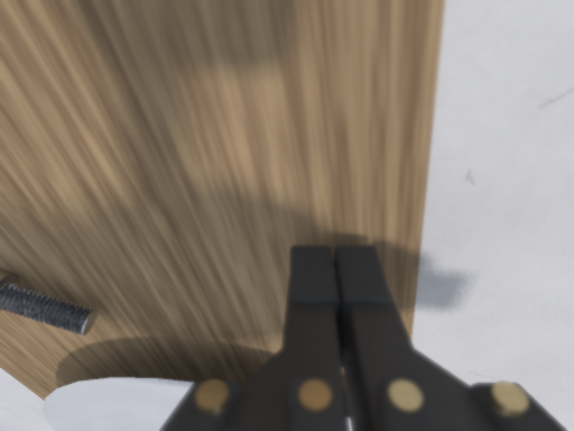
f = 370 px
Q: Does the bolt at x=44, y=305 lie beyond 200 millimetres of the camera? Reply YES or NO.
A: NO
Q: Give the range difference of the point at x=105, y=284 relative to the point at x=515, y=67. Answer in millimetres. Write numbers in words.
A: sixty-eight millimetres
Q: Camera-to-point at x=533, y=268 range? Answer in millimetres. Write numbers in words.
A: eighty-nine millimetres
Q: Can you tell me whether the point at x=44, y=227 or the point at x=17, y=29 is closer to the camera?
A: the point at x=17, y=29
